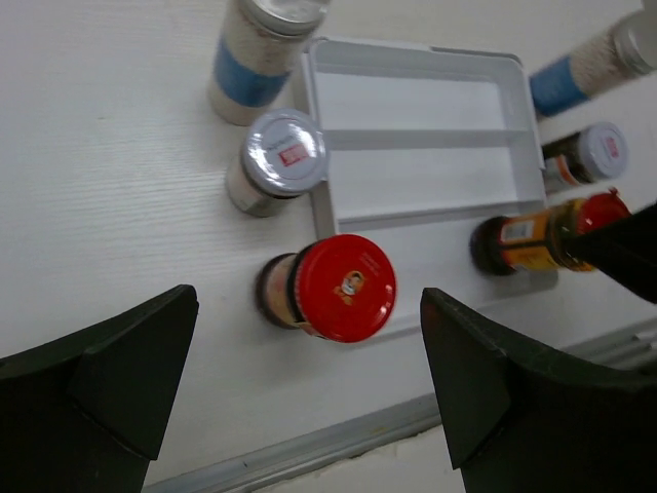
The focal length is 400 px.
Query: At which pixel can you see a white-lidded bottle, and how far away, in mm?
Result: <595, 154>, 403 millimeters
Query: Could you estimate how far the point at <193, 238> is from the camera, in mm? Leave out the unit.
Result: 341
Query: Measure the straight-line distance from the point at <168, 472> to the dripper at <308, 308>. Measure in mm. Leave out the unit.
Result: no dripper in view
